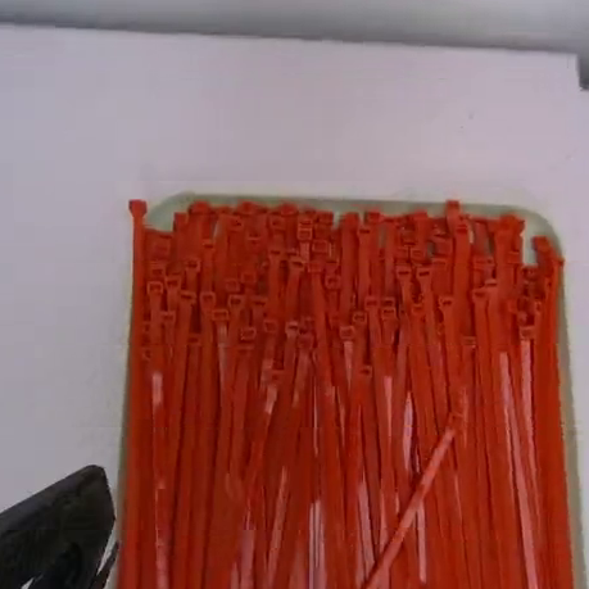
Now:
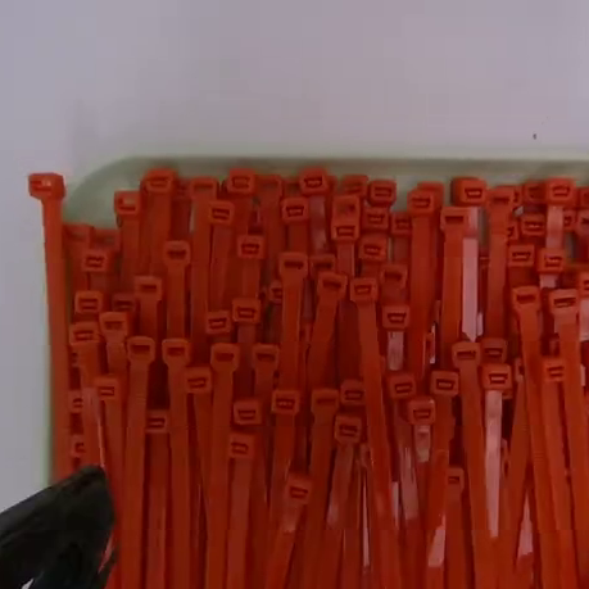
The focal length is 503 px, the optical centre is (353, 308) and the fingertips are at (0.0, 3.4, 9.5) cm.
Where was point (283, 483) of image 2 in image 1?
[268, 372]
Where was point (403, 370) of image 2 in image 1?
[337, 311]
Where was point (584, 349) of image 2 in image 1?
[436, 300]
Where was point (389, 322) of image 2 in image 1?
[329, 285]
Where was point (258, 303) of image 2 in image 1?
[255, 273]
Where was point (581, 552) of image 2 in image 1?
[438, 412]
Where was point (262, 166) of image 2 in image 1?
[258, 200]
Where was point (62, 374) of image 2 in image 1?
[138, 313]
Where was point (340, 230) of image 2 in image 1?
[302, 234]
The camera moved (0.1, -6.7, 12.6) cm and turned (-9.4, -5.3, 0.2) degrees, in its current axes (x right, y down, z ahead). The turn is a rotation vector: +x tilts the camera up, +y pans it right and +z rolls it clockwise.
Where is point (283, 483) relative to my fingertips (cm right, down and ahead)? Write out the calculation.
Match in image 1: (268, 372)
Lens distortion: small
Without the rotation = (268, 372) rotated by (9.4, 5.3, -0.2) degrees = (316, 289)
Parallax in y = 289 - 483 = -194 px
Pixels from centre = 289 - 308 = -19 px
Depth = (focal length × move down - pixels from centre × move ahead) / parallax = (503 × (-6.7) - (-19) × 12.6) / (-194) = (-3370.1 - (-239.4)) / (-194) = -3130.7 / (-194) = 16.1 cm
Right of the camera = (x - centre x) × depth / focal length = (283 - 353) × 16.1 / 503 = -2.2 cm
Down from the camera = (y - centre y) × depth / focal length = (483 - 308) × 16.1 / 503 = 5.6 cm
Offset = (right, down, depth) - fingertips = (-2.2, 5.6, 16.1) - (0.0, 3.4, 9.5) = (-2.2, 2.2, 6.6) cm
Would the fingertips close on that exact spot? no
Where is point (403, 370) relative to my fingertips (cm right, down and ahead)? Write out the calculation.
Match in image 1: (337, 311)
Lens distortion: small
Without the rotation = (337, 311) rotated by (9.4, 5.3, -0.2) degrees = (384, 228)
Parallax in y = 228 - 370 = -142 px
Pixels from centre = 228 - 308 = -80 px
Depth = (focal length × move down - pixels from centre × move ahead) / parallax = (503 × (-6.7) - (-80) × 12.6) / (-142) = (-3370.1 - (-1008)) / (-142) = -2362.1 / (-142) = 16.6 cm
Right of the camera = (x - centre x) × depth / focal length = (403 - 353) × 16.6 / 503 = 1.7 cm
Down from the camera = (y - centre y) × depth / focal length = (370 - 308) × 16.6 / 503 = 2.0 cm
Offset = (right, down, depth) - fingertips = (1.7, 2.0, 16.6) - (0.0, 3.4, 9.5) = (1.7, -1.4, 7.1) cm
Would the fingertips close on that exact spot? no
